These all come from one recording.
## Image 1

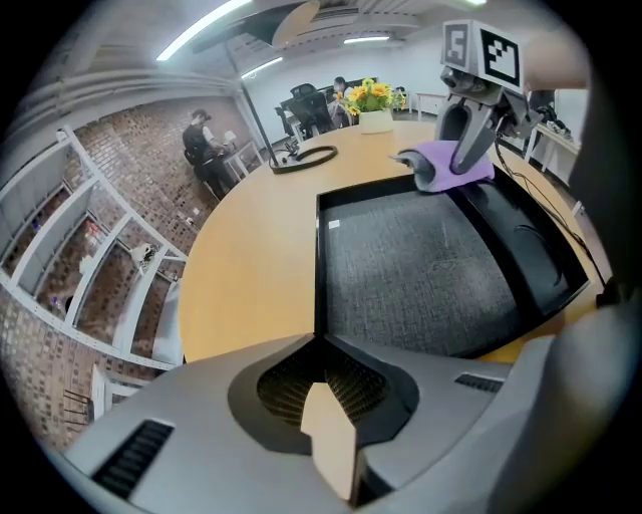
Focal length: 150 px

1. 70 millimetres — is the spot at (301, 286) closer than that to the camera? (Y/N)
N
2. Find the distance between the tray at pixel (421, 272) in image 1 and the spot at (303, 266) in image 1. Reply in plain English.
Somewhere around 140 millimetres.
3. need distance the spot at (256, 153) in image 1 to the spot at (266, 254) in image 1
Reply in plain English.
Approximately 3596 millimetres.
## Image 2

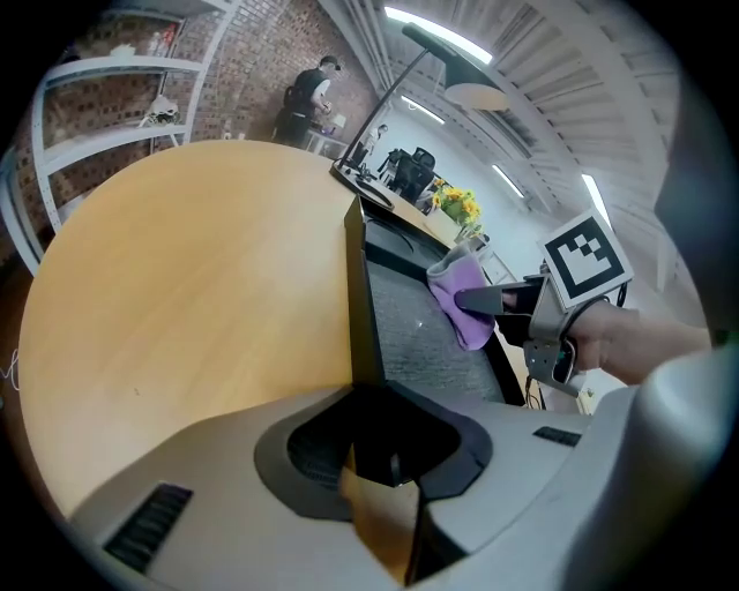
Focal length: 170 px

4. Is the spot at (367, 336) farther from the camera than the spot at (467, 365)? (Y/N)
N
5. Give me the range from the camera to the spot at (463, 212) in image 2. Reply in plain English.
460 millimetres.
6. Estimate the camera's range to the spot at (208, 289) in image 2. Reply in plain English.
99 millimetres.
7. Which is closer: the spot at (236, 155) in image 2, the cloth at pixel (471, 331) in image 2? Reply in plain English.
The cloth at pixel (471, 331) in image 2 is closer.
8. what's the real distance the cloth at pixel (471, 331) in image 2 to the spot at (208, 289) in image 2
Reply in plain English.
I'd say 268 millimetres.
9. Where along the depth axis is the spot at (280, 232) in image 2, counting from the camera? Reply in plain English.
Depth: 174 millimetres.
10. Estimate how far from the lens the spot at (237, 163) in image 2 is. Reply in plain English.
It's roughly 230 millimetres from the lens.
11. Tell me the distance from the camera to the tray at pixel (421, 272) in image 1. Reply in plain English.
140 millimetres or so.
